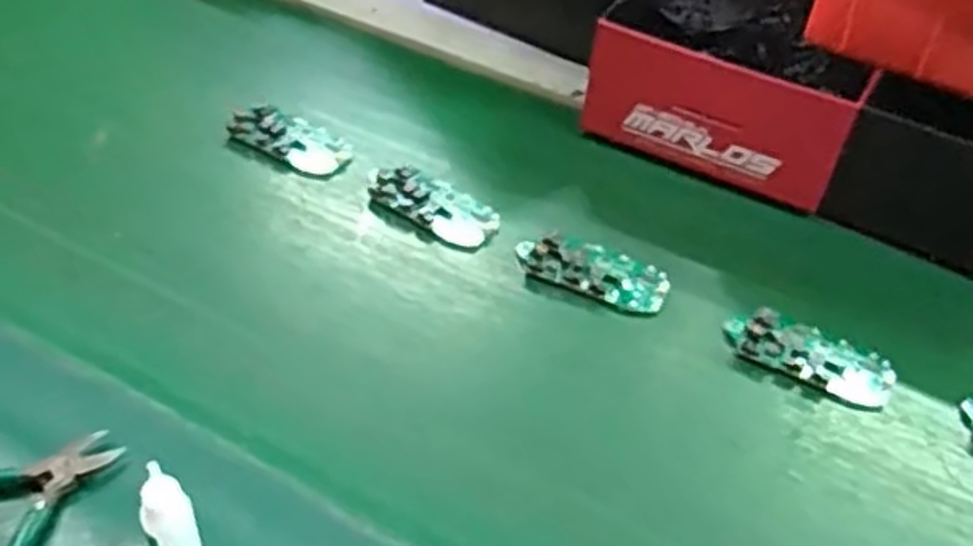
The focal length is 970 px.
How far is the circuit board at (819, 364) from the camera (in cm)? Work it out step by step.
Endpoints: (725, 321), (892, 392)
True size: about 11.0 cm
Size in the image = sqrt((892 - 725)^2 + (392 - 321)^2) = 181 px
Depth = focal length * true size / size in the image = 970 * 11.0 / 181 = 59.0 cm
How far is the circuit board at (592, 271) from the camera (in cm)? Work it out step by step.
Endpoints: (517, 242), (666, 299)
True size: about 10.3 cm
Size in the image = sqrt((666 - 517)^2 + (299 - 242)^2) = 160 px
Depth = focal length * true size / size in the image = 970 * 10.3 / 160 = 62.4 cm
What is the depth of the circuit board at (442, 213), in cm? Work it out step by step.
Endpoints: (371, 172), (491, 238)
True size: about 9.4 cm
Size in the image = sqrt((491 - 371)^2 + (238 - 172)^2) = 137 px
Depth = focal length * true size / size in the image = 970 * 9.4 / 137 = 66.6 cm
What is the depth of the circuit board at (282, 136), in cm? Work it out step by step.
Endpoints: (234, 113), (345, 167)
True size: about 9.0 cm
Size in the image = sqrt((345 - 234)^2 + (167 - 113)^2) = 123 px
Depth = focal length * true size / size in the image = 970 * 9.0 / 123 = 71.0 cm
